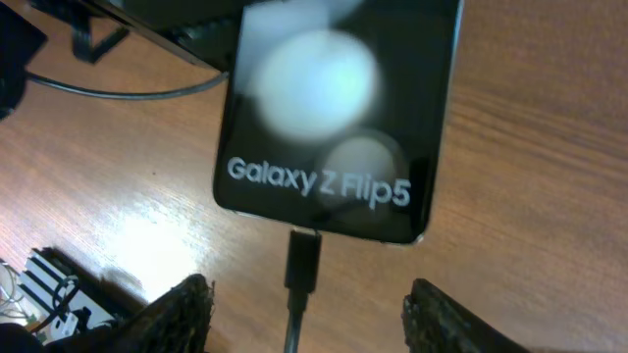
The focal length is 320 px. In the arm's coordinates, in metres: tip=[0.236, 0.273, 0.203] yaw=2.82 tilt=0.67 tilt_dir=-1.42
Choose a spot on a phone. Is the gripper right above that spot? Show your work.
Phone: at (337, 102)
Where the gripper would land: (318, 288)
Offset right in the image ~ 0.010 m
Offset up in the image ~ 0.056 m
Image right, in the arm's axes = (cos(yaw), sin(yaw)) = (cos(2.82), sin(2.82)) = (-0.949, 0.316)
Image up, in the arm's axes = (-sin(yaw), cos(yaw)) = (-0.316, -0.949)
Move = offset right * image right + offset up * image up = 0.010 * (-0.949, 0.316) + 0.056 * (-0.316, -0.949) = (-0.027, -0.050) m
Goal = tip + move = (0.236, 0.273) + (-0.027, -0.050) = (0.209, 0.223) m
Distance to move = sqrt((-0.027)**2 + (-0.050)**2) = 0.057 m
Lined up (within 0.02 m)? 0.057 >= 0.02, so no
